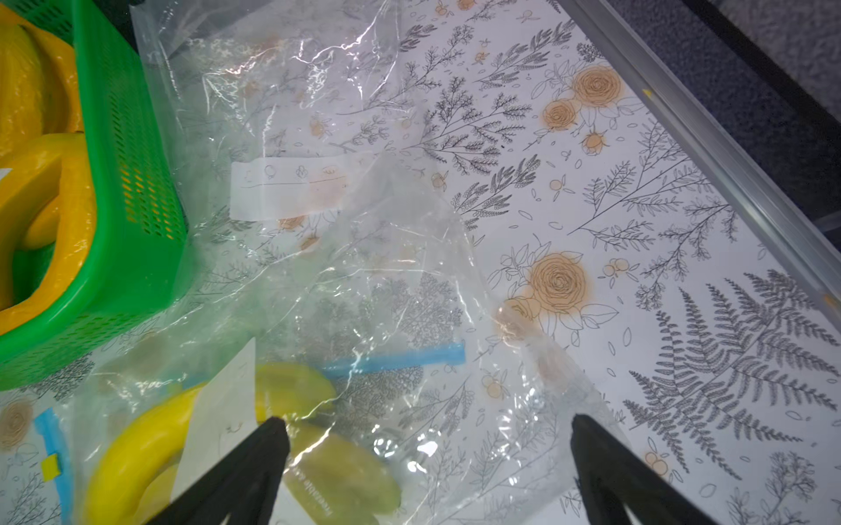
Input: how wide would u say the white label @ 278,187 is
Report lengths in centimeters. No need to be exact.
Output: 6 centimeters
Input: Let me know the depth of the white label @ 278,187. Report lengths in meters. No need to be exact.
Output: 0.29 meters
